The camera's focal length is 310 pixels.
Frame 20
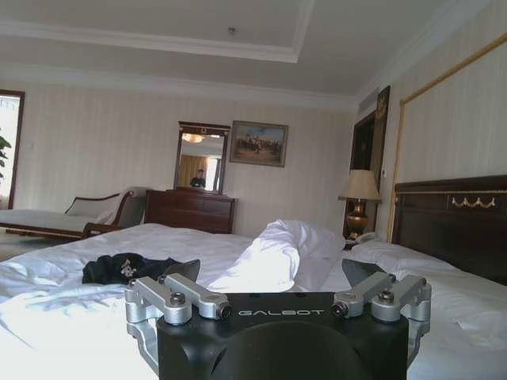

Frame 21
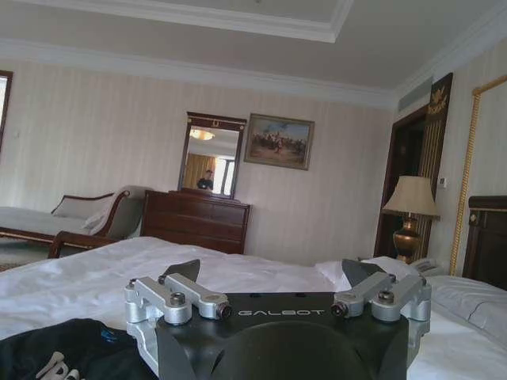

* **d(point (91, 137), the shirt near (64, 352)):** 3.82 m
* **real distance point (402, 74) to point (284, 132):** 1.39 m
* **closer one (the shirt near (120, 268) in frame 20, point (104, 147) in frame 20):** the shirt near (120, 268) in frame 20
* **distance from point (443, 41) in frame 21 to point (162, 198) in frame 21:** 2.97 m
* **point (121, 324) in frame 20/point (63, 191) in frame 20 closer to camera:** point (121, 324) in frame 20
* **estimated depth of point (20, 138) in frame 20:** 4.41 m
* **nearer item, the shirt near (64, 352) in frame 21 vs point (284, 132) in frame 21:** the shirt near (64, 352) in frame 21
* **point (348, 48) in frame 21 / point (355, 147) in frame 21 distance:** 1.20 m
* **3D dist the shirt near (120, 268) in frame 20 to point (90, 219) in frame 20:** 3.31 m
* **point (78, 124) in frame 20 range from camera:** 4.41 m
